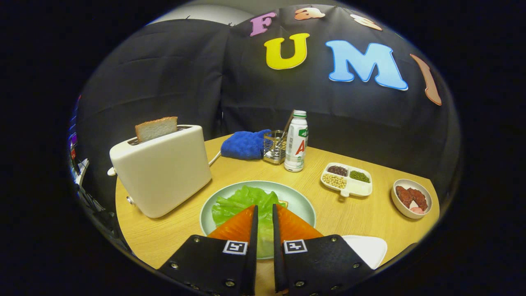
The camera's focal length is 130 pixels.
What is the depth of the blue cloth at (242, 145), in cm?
52.0
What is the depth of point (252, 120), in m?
0.84
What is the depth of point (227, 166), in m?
0.46
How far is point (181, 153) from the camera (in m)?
0.24
